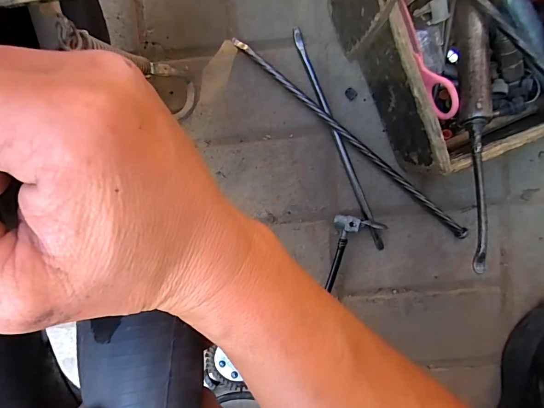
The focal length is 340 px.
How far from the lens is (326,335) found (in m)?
0.14

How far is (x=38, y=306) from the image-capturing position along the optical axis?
87 mm

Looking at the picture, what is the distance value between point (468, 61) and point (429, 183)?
14.1 cm

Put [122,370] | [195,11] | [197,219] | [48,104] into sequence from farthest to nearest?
[195,11] → [122,370] → [197,219] → [48,104]

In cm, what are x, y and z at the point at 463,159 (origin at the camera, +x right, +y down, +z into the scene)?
(16.9, -3.9, 30.0)

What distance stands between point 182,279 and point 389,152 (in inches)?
13.14

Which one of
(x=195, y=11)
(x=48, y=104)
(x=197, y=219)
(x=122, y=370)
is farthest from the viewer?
(x=195, y=11)

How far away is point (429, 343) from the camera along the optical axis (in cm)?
41.9

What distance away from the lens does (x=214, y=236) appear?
4.87 inches

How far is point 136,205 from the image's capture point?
0.307 feet

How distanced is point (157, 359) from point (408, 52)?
0.942 ft

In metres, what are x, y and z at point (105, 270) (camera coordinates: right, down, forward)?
(-0.045, 0.018, 0.093)

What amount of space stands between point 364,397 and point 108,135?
0.468 ft

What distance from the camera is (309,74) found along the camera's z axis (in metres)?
0.38

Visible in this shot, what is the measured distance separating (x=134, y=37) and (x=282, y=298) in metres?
0.37

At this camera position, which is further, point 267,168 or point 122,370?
point 267,168

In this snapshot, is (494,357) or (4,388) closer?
(4,388)

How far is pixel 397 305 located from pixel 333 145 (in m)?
0.21

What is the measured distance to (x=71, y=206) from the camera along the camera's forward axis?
8.5 centimetres

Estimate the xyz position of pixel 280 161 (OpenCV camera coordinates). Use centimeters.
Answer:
(0.9, -4.9, 39.4)

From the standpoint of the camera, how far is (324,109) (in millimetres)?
384

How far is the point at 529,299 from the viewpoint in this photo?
0.41m

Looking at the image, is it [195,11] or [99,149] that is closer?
[99,149]
